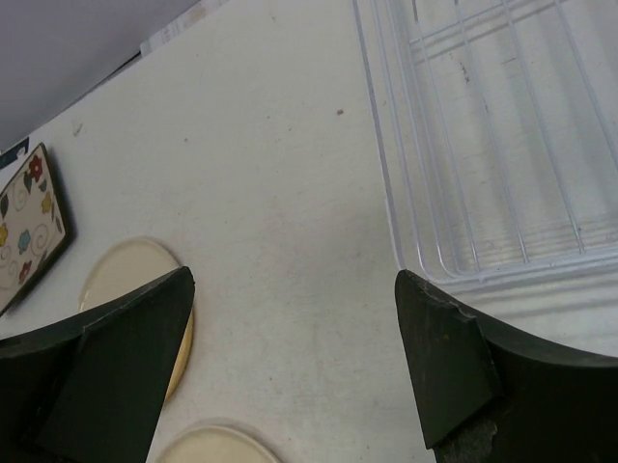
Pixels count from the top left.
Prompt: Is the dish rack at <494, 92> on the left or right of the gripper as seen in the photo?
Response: right

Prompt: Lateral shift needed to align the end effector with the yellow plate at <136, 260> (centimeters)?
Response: left by 20.9 centimeters

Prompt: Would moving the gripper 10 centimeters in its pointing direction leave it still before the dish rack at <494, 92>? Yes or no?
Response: yes

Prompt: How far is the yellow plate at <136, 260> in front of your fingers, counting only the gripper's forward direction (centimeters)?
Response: 18.8 centimeters

